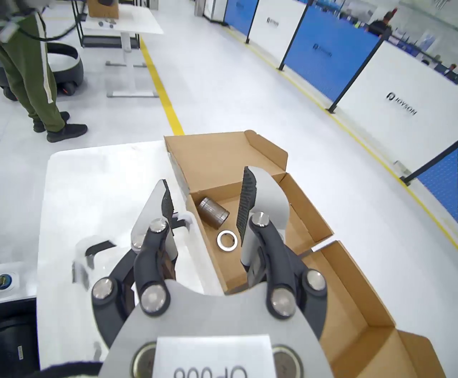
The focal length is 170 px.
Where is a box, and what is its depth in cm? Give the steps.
Position in the image: (99, 11)
Opposite edges: (88, 9), (118, 9)
Span in pixels = 118 - 88 = 30 px
True span ~ 22.9 cm
Distance = focal length * true span / span in pixels = 170 * 22.9 / 30 = 129.8 cm
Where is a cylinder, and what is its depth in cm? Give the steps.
Position in the image: (212, 213)
Opposite edges: (199, 203), (223, 221)
Span in pixels = sqrt((223 - 199)**2 + (221 - 203)**2) = 30 px
True span ~ 7.1 cm
Distance = focal length * true span / span in pixels = 170 * 7.1 / 30 = 40.2 cm
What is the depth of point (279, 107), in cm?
230.3
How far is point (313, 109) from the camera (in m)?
2.51
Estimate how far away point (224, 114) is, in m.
1.91
